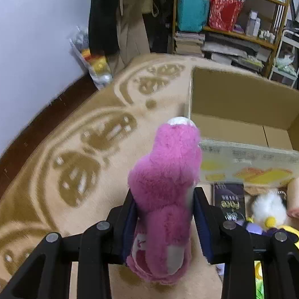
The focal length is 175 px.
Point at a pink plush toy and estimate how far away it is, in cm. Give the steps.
Location: (165, 177)
Endpoints: (132, 196), (192, 203)
Apparent size = √((192 − 132)² + (203 − 196)²) = 60 px
Real size ≈ 3.5 cm
Distance from the camera = focal length × real size / apparent size = 175 × 3.5 / 60 = 10.2 cm
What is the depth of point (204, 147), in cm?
17.9
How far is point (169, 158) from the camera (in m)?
0.10
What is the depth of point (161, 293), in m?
0.16
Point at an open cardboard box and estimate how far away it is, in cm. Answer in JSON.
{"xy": [262, 121], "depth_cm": 32.3}
